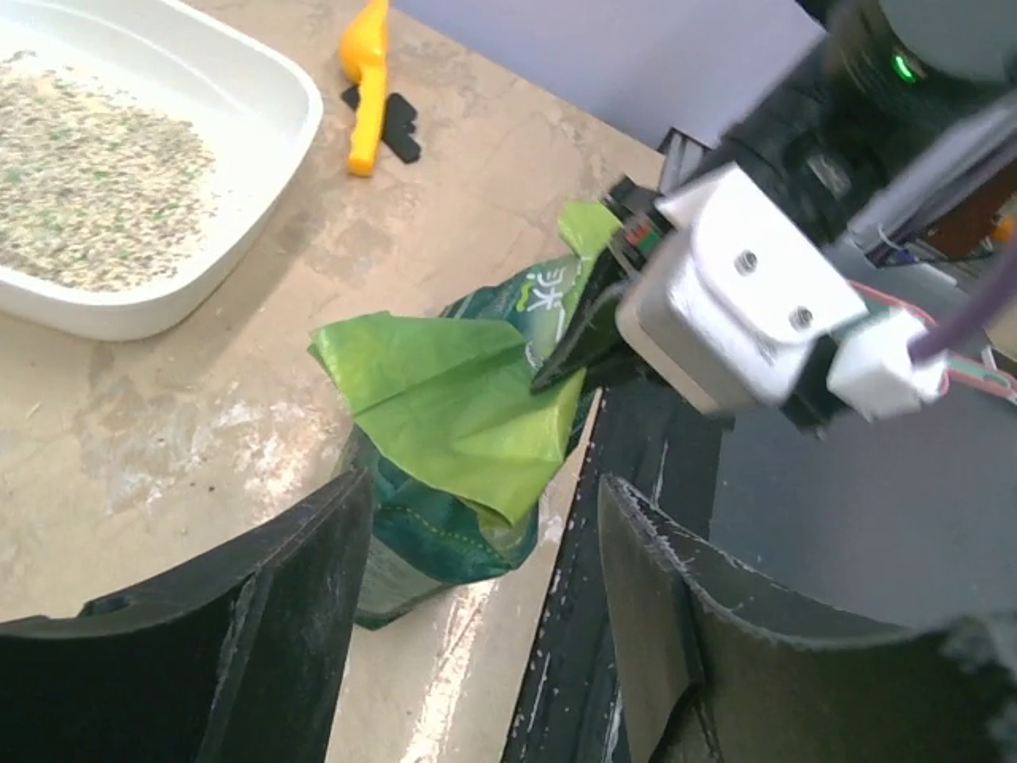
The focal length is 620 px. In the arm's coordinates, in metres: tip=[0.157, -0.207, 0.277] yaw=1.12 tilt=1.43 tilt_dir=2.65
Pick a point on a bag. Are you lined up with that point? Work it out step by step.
Bag: at (461, 449)
Going straight down, the gripper lands at: (364, 666)
Error right in the picture ≈ 0.012 m
Error up in the picture ≈ 0.057 m
Picture right, in the arm's axes = (cos(yaw), sin(yaw)) = (cos(1.12), sin(1.12)) = (0.436, 0.900)
Picture up, in the arm's axes = (-sin(yaw), cos(yaw)) = (-0.900, 0.436)
Move = error right × picture right + error up × picture up = 0.012 × (0.436, 0.900) + 0.057 × (-0.900, 0.436) = (-0.046, 0.036) m
Target = tip + move = (0.157, -0.207) + (-0.046, 0.036) = (0.111, -0.171) m
Distance to move = √((-0.046)² + 0.036²) = 0.058 m
Lined up (within 0.02 m)? 0.058 ≥ 0.02, so no
